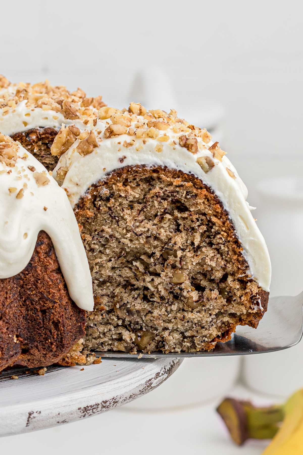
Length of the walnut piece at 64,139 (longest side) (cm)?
1.4 centimetres
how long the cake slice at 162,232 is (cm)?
10.0 centimetres
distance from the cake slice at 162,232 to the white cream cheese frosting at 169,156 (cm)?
3.0 centimetres
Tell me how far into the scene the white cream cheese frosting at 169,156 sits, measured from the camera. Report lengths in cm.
27.0 centimetres
